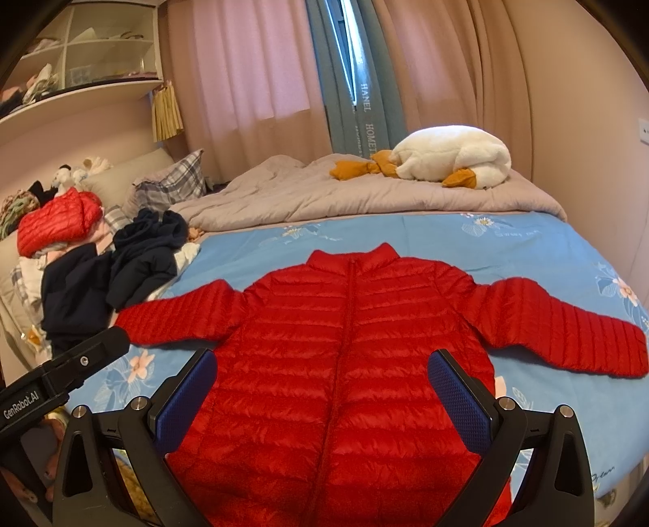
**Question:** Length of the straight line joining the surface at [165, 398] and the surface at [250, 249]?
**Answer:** 68.2 centimeters.

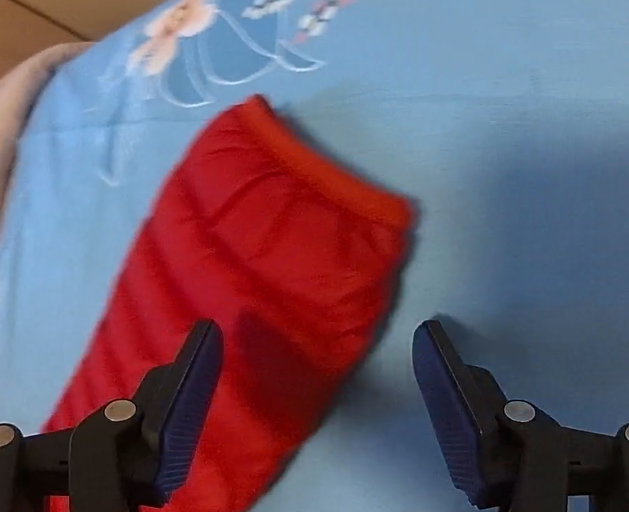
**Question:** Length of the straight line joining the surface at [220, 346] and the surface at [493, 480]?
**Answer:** 8.2 centimeters.

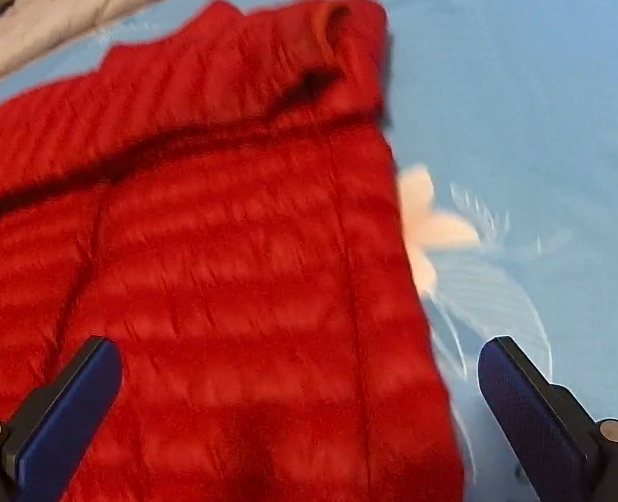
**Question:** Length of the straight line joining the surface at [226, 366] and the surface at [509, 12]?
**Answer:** 40.4 centimeters.

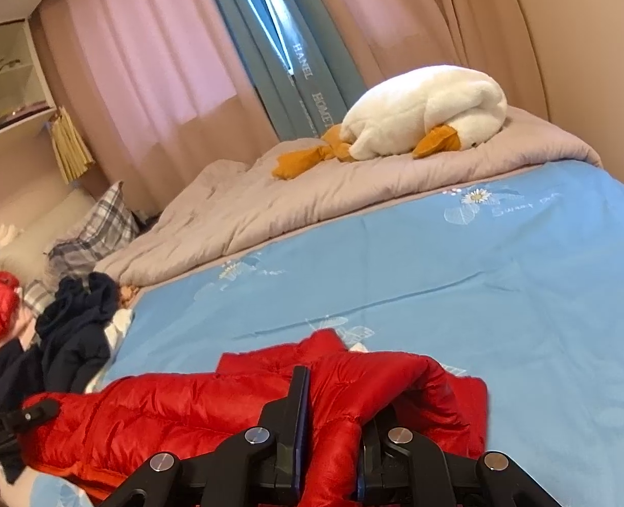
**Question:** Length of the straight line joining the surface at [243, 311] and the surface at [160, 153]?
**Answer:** 131.5 centimeters.

